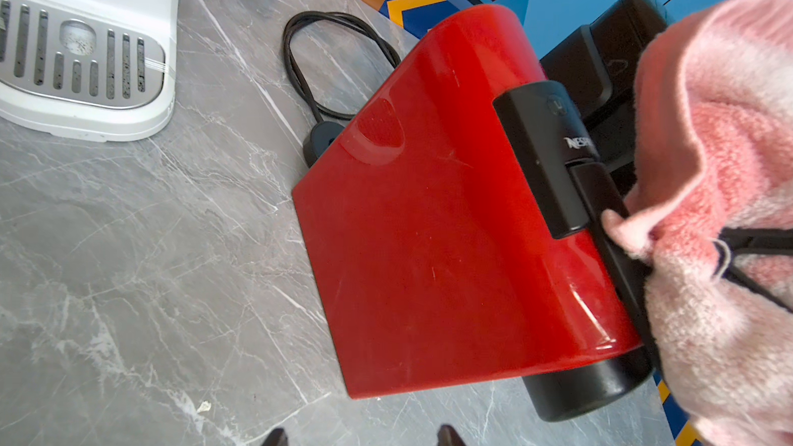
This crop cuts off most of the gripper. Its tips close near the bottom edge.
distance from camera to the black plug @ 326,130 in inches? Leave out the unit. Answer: 13.3
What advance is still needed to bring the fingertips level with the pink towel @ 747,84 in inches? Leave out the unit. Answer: 3.1
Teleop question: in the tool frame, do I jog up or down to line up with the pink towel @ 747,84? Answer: up
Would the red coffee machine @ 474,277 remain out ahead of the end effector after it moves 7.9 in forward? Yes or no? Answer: No.
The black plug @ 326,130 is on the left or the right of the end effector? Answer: left
